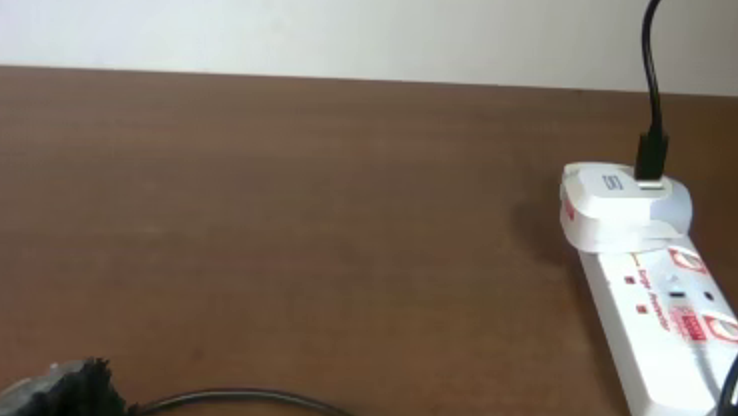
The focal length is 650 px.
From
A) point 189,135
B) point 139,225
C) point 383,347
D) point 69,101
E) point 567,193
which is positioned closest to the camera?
point 383,347

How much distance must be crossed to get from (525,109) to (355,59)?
166 mm

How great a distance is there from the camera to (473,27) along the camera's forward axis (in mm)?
583

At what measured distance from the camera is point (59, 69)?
62.8 centimetres

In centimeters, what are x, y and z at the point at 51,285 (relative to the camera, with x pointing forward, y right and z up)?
(37.6, -17.3, -4.1)

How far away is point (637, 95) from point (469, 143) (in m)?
0.21

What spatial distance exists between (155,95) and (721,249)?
47.2 centimetres

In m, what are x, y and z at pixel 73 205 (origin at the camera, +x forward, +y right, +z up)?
(0.442, -0.191, 0.003)

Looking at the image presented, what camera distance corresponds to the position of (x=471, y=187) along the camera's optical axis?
0.46 metres

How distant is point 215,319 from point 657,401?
221mm

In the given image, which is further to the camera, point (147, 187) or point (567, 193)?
point (147, 187)

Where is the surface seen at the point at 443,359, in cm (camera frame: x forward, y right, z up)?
(33.0, 3.8, -7.5)

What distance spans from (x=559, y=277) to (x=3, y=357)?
0.963ft

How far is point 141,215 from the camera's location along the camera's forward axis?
1.422ft

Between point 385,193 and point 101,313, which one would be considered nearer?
point 101,313

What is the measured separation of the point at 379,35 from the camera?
0.59 m

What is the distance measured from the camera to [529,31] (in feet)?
1.91

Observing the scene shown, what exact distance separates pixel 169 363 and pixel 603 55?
46.6 centimetres

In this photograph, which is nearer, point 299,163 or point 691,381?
point 691,381

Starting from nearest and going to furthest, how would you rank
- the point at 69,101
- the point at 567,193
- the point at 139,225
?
the point at 567,193, the point at 139,225, the point at 69,101

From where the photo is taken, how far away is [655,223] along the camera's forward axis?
0.35m

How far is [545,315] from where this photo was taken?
356mm

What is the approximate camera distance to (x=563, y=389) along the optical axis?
314 mm
